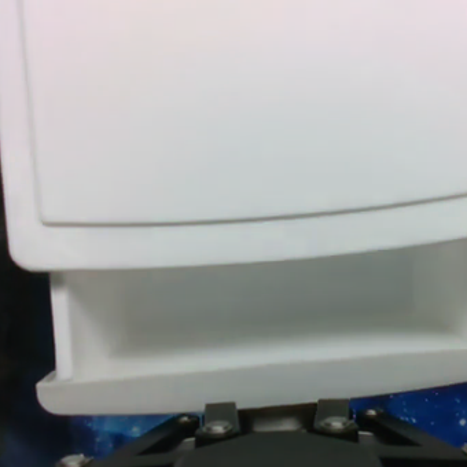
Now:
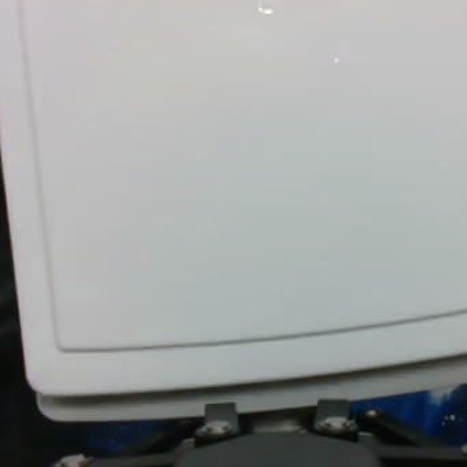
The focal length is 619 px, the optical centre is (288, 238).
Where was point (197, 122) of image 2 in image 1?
out of view
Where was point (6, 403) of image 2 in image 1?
out of view
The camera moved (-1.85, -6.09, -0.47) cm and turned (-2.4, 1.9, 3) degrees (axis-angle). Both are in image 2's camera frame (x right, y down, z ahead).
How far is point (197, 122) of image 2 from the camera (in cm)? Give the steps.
Match in image 1: out of view, so can't triangulate
Depth ~ 17.3 cm
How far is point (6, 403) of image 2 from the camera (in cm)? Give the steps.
Match in image 1: out of view, so can't triangulate
Depth ~ 38.3 cm
